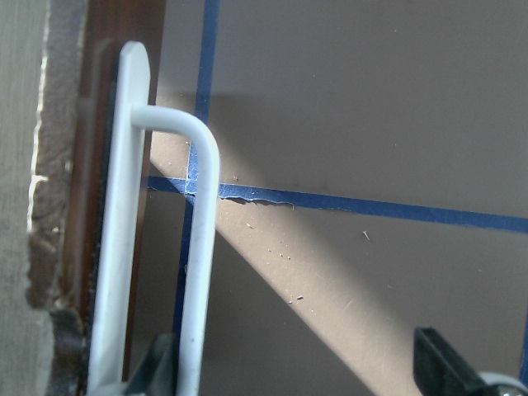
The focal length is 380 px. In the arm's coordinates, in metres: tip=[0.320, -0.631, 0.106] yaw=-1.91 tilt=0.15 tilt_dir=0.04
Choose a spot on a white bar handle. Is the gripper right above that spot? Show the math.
White bar handle: pixel (134, 117)
Spot straight below the gripper: (293, 289)
Gap right in the image ≈ -0.047 m
Gap up in the image ≈ 0.082 m
Image right, in the arm's axes = (cos(yaw), sin(yaw)) = (cos(-1.91), sin(-1.91)) = (-0.333, -0.943)
Image up, in the arm's axes = (-sin(yaw), cos(yaw)) = (0.943, -0.333)
Move = gap right × image right + gap up × image up = -0.047 × (-0.333, -0.943) + 0.082 × (0.943, -0.333) = (0.093, 0.017) m
Target = tip + move = (0.320, -0.631) + (0.093, 0.017) = (0.413, -0.614) m
Distance to move = √(0.093² + 0.017²) = 0.095 m
Lined up (within 0.02 m)? 0.095 ≥ 0.02, so no
